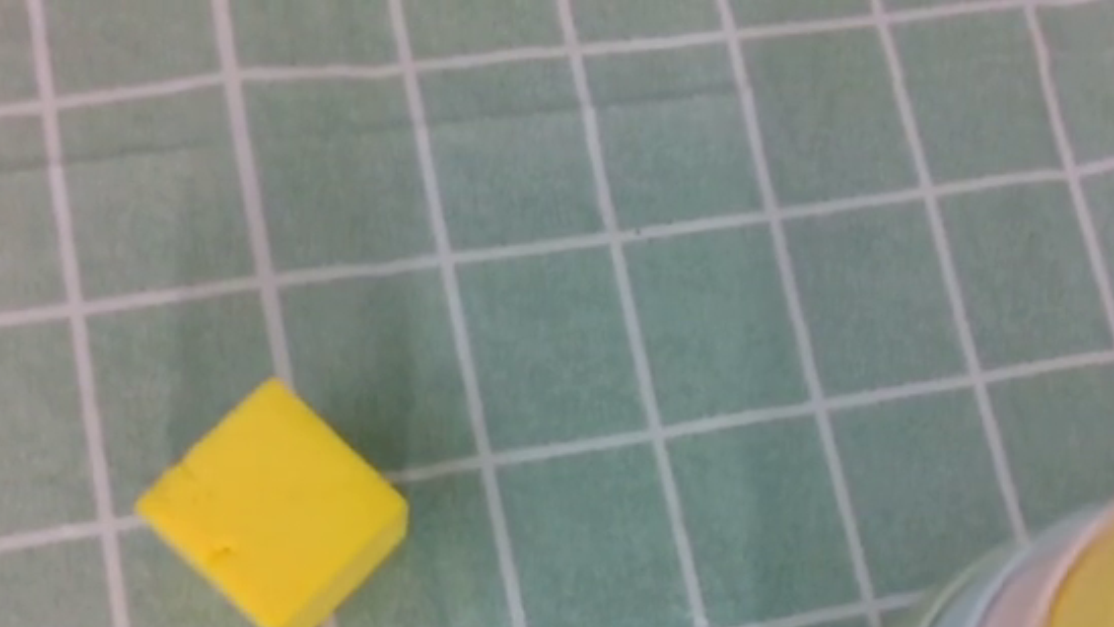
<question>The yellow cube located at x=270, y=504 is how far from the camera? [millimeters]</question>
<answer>approximately 240 mm</answer>
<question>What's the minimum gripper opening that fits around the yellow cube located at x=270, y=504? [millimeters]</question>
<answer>approximately 43 mm</answer>
